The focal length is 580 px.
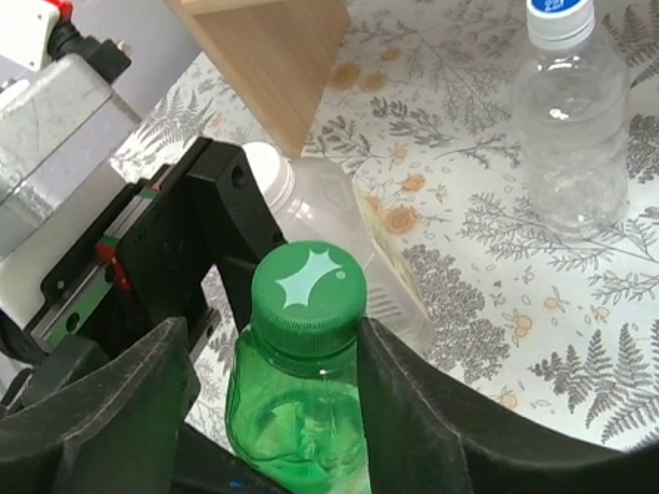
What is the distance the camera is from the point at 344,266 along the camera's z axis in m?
0.149

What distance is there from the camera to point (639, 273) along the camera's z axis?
428 millimetres

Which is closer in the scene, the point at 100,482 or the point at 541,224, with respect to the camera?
the point at 100,482

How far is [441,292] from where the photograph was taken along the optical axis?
0.480 meters

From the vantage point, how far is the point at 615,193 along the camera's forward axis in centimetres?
41.3

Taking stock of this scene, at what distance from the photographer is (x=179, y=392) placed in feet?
0.432

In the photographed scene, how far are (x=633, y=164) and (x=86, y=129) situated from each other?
0.445 m

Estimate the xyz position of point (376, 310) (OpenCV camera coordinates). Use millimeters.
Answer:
(31, 42, 391)

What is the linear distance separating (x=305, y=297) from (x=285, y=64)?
1.549ft

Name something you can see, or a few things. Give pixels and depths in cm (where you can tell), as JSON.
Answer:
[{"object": "white cap", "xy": [264, 167]}, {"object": "large clear bottle", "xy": [328, 216]}, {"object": "slim clear bottle", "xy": [569, 121]}, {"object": "green cap", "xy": [308, 289], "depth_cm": 14.5}]

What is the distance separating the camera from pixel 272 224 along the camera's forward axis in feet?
0.723

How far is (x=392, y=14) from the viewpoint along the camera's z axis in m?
0.659

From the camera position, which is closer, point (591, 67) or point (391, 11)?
point (591, 67)

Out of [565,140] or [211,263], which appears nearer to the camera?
[211,263]

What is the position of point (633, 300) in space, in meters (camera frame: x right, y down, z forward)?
(0.211, 0.037, 0.421)

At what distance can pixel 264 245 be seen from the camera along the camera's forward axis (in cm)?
21.7

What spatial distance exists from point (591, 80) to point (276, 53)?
32.0 cm

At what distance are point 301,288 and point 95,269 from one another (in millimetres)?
72
